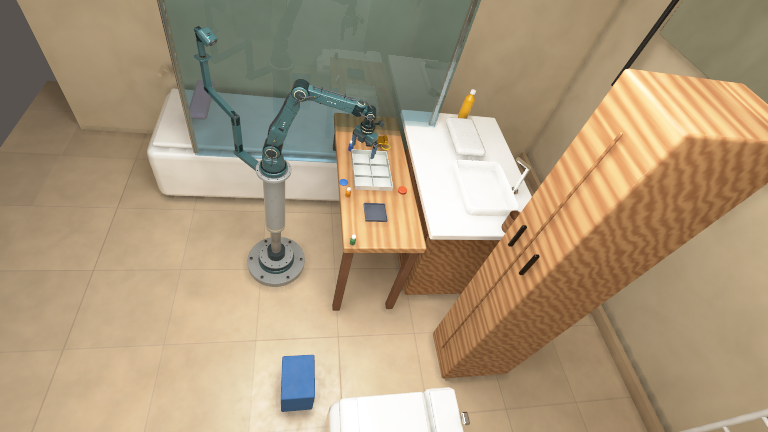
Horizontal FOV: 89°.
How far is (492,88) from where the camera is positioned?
329.6cm

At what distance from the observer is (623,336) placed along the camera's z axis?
2762mm

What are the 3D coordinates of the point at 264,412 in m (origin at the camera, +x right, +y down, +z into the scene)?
(-0.651, 1.070, 2.125)

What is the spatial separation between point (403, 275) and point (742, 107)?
163.7cm

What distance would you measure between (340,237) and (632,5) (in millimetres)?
2663

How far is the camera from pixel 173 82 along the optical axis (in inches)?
114.34

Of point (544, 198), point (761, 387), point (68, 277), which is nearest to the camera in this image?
point (544, 198)

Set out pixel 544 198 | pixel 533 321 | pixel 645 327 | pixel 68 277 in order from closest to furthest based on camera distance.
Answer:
pixel 544 198, pixel 533 321, pixel 68 277, pixel 645 327

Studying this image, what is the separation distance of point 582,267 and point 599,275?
133 millimetres

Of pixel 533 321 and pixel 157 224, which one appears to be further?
pixel 157 224

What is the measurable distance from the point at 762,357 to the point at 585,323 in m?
1.028

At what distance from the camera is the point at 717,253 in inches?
85.23

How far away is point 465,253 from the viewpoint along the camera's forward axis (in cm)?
238.8

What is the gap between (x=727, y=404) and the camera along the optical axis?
2.097 m

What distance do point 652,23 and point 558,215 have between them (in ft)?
6.912

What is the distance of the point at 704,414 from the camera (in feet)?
7.256

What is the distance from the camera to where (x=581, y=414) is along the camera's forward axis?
8.063ft

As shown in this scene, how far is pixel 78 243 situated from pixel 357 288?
182.7cm

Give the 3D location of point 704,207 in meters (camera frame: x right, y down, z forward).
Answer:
(0.998, -0.026, 1.216)

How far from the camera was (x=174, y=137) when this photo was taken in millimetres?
2580

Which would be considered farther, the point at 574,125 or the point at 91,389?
the point at 574,125

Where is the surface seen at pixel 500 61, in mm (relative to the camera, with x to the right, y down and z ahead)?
(926, -1228, 3103)
